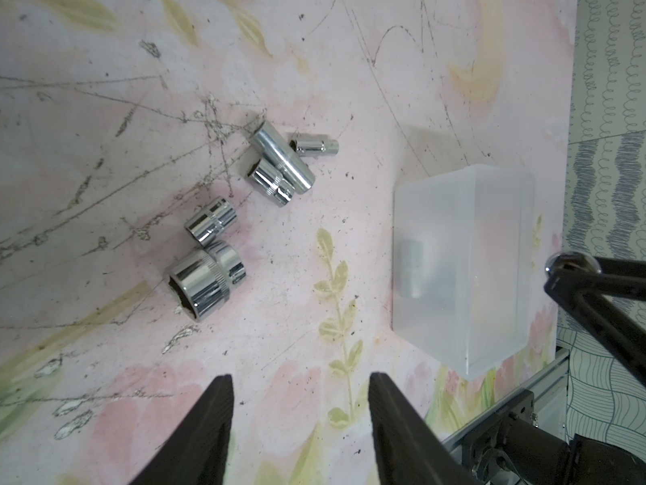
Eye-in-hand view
the surface at (82, 424) / the surface at (597, 68) distance: 34.5 inches
the surface at (169, 210) / the surface at (382, 60) distance: 8.2 inches
the surface at (92, 95) / the surface at (531, 151) distance: 21.2 inches
